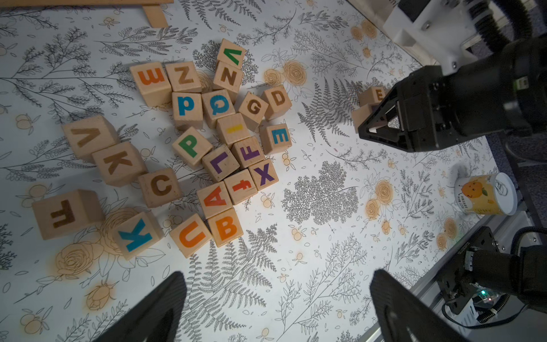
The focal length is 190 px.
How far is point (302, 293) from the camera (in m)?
0.254
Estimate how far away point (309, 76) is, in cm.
31.6
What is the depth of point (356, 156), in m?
0.325
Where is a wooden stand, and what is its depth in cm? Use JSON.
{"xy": [154, 20], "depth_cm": 23.0}
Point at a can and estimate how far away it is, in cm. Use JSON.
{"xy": [485, 194], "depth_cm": 36.3}
